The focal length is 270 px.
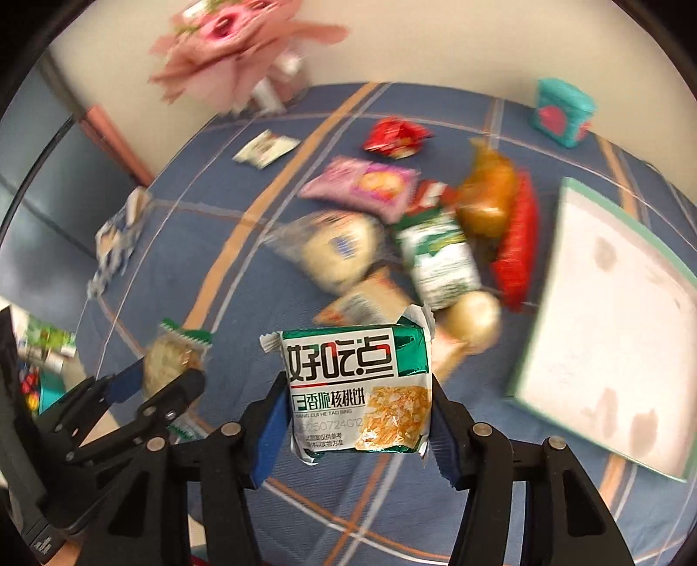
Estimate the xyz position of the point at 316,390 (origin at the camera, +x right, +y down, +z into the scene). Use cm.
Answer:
(-1.4, 3.1, 9.7)

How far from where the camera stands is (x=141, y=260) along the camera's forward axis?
0.311 m

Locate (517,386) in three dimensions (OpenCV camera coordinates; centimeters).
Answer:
(11.9, 5.8, 16.1)

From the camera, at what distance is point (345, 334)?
0.101 meters

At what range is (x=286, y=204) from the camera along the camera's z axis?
275mm

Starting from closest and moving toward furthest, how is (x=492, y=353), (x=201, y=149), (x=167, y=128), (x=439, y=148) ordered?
(x=492, y=353), (x=439, y=148), (x=201, y=149), (x=167, y=128)

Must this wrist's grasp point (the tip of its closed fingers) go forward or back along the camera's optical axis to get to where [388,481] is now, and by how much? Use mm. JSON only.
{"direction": "forward", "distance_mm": 27}

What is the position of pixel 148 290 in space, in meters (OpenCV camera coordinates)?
(-0.273, -0.022, 0.280)

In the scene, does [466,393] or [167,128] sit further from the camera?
[167,128]

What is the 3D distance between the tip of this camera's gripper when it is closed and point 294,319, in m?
0.106

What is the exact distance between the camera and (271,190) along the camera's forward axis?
0.292 m

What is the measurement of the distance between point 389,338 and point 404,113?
36.7 cm

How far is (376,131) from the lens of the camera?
246 mm

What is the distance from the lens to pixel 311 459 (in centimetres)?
9.6

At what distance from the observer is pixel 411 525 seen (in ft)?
0.455

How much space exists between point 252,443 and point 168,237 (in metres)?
0.368

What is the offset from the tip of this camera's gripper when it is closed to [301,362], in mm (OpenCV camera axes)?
(-21, -15, -30)

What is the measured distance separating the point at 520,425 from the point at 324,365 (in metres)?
0.155

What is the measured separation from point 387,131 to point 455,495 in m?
0.340

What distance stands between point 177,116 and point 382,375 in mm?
1257

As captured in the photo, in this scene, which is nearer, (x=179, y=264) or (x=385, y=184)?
(x=385, y=184)

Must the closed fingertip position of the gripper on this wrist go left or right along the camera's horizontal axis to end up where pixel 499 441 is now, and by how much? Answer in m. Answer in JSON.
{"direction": "right", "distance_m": 0.044}

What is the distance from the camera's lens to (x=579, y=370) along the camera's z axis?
5.95 inches

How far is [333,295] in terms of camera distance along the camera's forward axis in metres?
0.220

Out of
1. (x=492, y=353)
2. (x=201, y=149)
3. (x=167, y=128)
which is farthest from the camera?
(x=167, y=128)

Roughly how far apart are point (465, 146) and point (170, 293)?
39.5 cm

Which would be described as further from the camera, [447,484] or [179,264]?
[179,264]
